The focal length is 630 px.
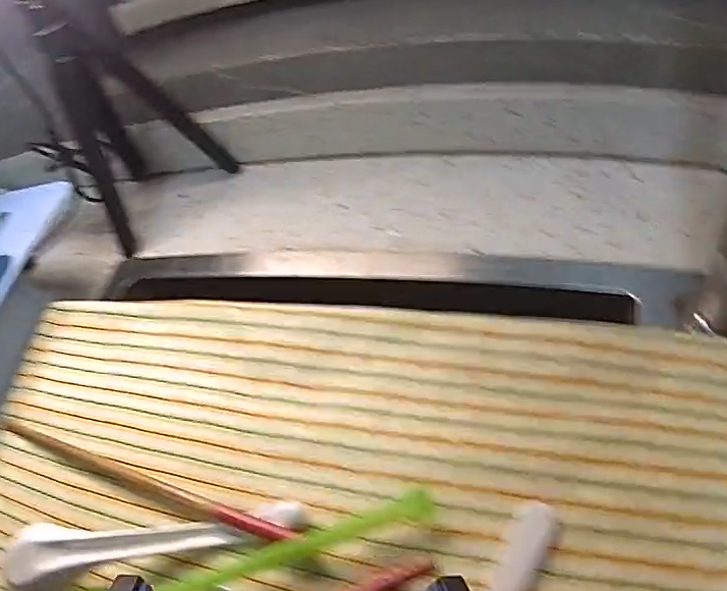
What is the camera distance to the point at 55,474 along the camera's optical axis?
29.0cm

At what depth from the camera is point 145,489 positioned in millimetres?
269

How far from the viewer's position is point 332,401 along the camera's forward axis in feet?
0.90

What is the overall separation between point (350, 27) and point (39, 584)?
37.5 cm

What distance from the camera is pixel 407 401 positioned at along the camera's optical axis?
0.26m

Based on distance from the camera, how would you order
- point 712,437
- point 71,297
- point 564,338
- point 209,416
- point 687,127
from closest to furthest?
point 712,437
point 564,338
point 209,416
point 687,127
point 71,297

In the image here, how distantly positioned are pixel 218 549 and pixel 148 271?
0.24 metres

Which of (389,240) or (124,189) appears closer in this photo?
(389,240)

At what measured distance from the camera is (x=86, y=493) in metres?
0.28

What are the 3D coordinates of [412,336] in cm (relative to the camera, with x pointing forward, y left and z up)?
(28.2, -2.2, -1.8)

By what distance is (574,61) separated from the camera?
0.35 metres

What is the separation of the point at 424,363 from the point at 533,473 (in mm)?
70

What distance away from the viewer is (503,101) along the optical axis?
14.78 inches

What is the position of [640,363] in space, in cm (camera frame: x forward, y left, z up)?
(24.7, -11.8, -2.4)

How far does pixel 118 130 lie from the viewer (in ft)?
1.47

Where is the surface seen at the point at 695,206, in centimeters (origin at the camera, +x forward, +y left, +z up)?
(34.1, -20.0, 6.2)

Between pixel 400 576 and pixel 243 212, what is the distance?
0.972ft

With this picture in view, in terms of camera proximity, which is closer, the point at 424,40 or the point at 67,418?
the point at 67,418

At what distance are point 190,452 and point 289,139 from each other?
0.25 meters

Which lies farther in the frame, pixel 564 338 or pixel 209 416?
pixel 209 416

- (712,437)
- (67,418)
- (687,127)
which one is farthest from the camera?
(687,127)

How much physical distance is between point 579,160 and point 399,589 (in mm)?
292

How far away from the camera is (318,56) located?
39.6cm
